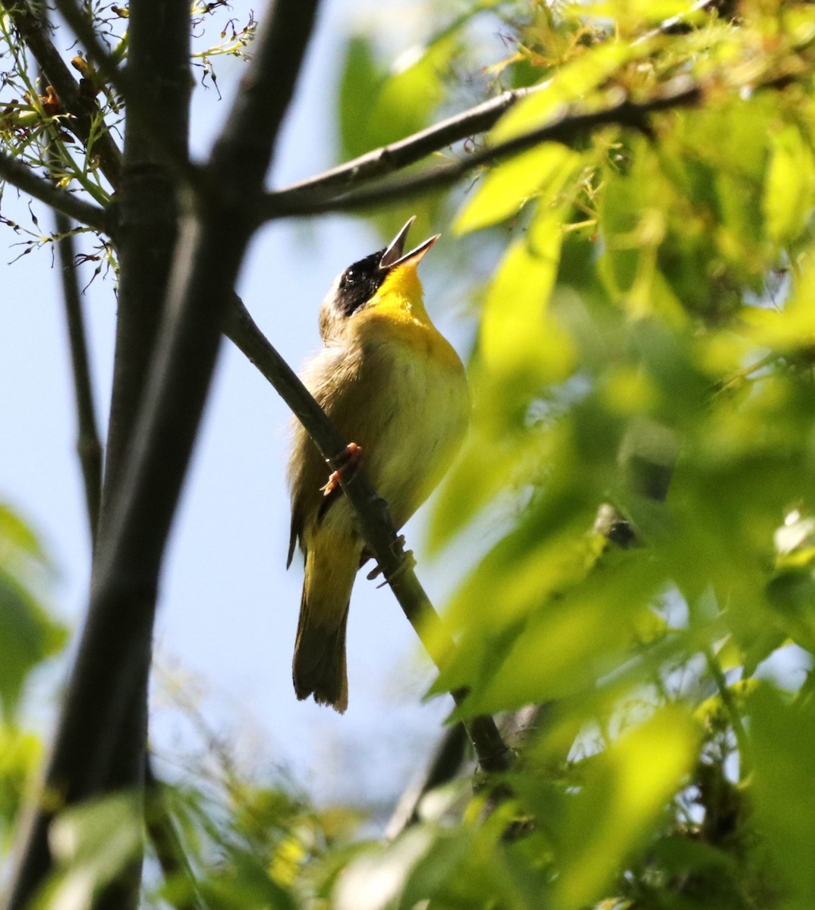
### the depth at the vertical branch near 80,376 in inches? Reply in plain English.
Estimated at 16.2 inches.

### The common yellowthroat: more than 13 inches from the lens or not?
yes

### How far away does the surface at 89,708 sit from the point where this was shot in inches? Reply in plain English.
It's about 10.6 inches away.

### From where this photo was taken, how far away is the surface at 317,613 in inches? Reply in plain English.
That's 21.0 inches.

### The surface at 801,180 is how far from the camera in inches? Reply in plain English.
Close to 11.2 inches.

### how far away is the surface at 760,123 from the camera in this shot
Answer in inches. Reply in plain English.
Around 11.1 inches.

